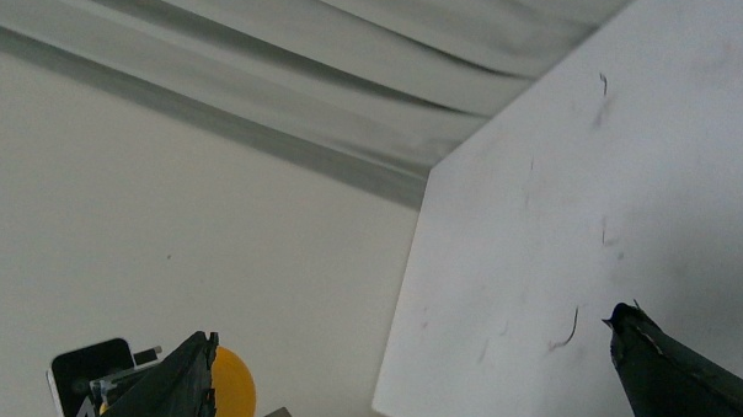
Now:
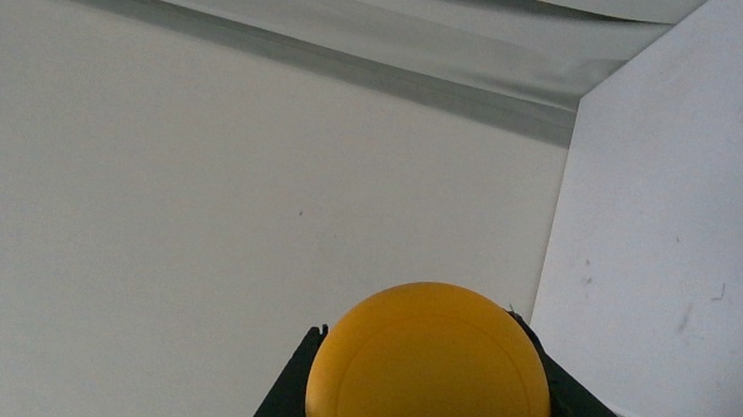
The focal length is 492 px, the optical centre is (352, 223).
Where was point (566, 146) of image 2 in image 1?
[417, 209]
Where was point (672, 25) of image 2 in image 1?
[489, 117]
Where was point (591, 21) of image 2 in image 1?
[429, 107]
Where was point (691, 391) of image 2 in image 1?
[483, 410]
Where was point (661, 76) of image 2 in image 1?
[482, 157]
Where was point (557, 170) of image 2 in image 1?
[410, 229]
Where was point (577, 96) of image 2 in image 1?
[428, 167]
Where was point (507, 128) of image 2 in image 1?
[368, 189]
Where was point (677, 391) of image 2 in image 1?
[474, 412]
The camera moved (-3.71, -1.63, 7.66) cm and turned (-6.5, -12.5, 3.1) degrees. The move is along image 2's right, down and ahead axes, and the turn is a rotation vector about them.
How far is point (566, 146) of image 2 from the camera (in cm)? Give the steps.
Match in image 1: (417, 209)
Lens distortion: small
With the camera's turn undone = (417, 209) rotated by (6.5, 12.5, -3.1) degrees = (530, 143)
Disparity in x = 530 - 566 = -36 px
Pixels from centre = 530 - 352 = 178 px
Depth = (focal length * move right - pixels from centre * move ahead) / disparity = (492 * (-3.71) - 178 * 7.66) / (-36) = (-1825.32 - 1363.48) / (-36) = -3188.8 / (-36) = 88.6 cm
